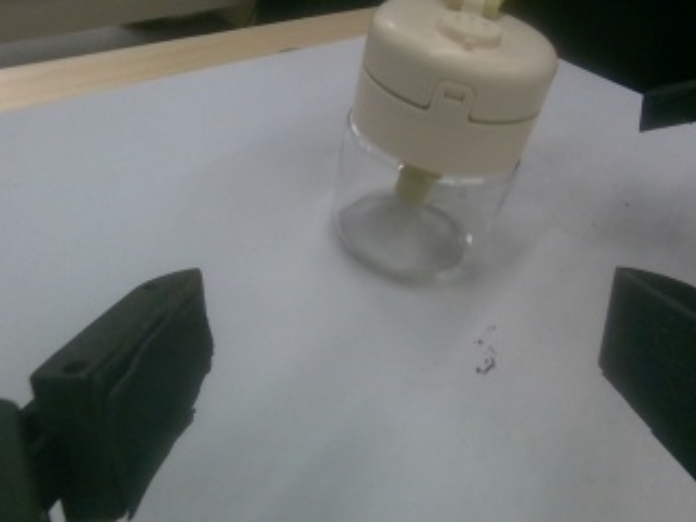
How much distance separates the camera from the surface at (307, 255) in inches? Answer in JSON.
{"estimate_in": 9.7}
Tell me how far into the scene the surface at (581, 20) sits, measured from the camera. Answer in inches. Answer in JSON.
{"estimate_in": 23.7}
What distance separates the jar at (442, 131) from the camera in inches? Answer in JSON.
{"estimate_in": 7.0}
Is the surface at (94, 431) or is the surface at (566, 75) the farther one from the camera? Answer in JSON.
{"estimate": "surface at (566, 75)"}
